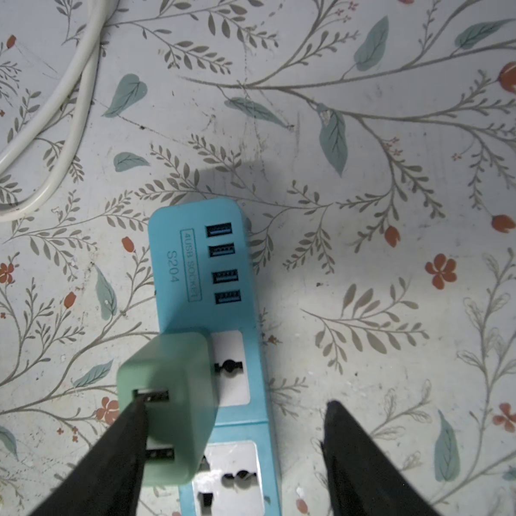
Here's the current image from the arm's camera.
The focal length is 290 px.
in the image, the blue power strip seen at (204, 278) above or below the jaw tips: above
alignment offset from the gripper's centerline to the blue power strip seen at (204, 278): left by 1.8cm, up by 1.2cm
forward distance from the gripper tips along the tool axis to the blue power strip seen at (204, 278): 6.3cm
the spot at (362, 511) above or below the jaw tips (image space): below
